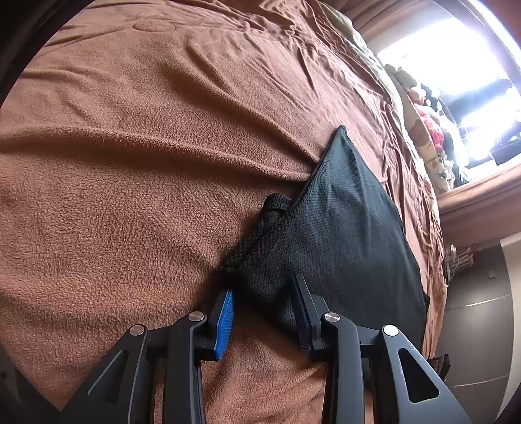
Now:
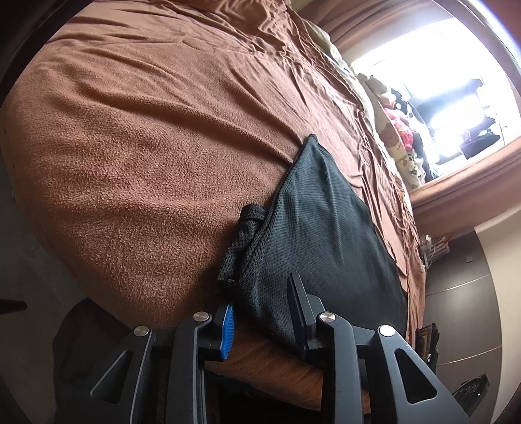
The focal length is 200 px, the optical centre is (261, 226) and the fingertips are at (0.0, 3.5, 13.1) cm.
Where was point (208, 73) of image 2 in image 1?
[145, 57]
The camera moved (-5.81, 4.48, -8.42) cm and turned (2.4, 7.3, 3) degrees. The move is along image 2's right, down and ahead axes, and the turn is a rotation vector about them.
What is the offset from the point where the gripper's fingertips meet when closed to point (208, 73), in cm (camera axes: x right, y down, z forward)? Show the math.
Match in image 1: (145, 57)
Lens distortion: too large to triangulate
Depth ~ 18.0 cm
Right of the camera ~ -6.2 cm
Down from the camera ~ -18.0 cm
From the fingertips = (right, down, depth) - fingertips = (-6.2, -18.0, 18.0) - (0.0, 3.5, 13.1) = (-6.2, -21.5, 4.9) cm
Between the fingers? no
